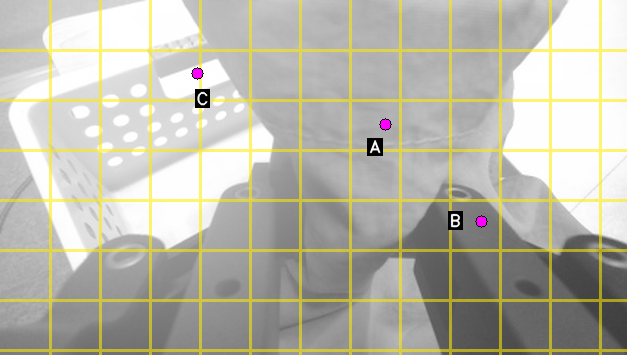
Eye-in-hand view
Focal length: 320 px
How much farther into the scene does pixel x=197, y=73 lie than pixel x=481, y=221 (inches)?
My estimate is 7.9 inches.
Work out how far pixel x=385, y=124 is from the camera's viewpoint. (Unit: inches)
Depth: 2.3 inches.
